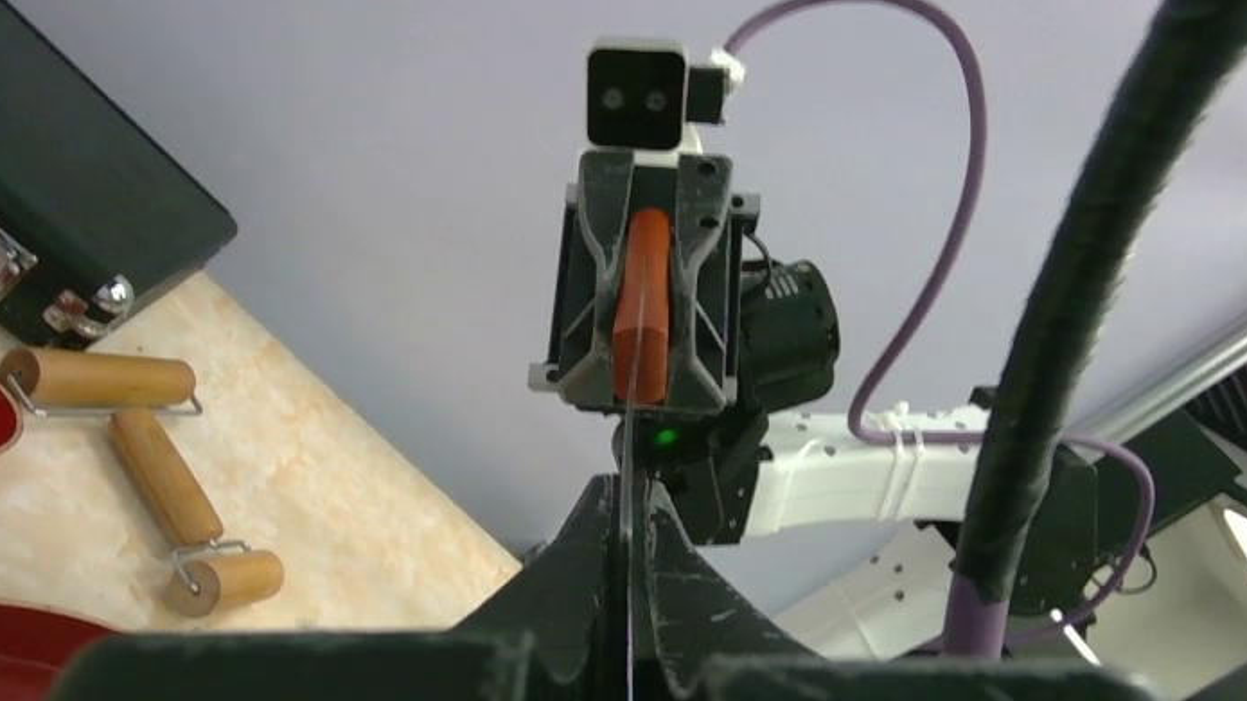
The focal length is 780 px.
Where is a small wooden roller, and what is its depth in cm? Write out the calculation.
Pixel: (63, 381)
Endpoints: (99, 353), (99, 414)
Size in pixels = 414 - 353 = 61 px
Real size ≈ 3.5 cm
Distance = focal length · real size / size in pixels = 780 · 3.5 / 61 = 44.8 cm
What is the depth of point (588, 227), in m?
0.28
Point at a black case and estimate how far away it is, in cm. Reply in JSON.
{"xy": [63, 223], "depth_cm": 43.0}
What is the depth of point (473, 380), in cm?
78.1
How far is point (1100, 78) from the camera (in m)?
0.71
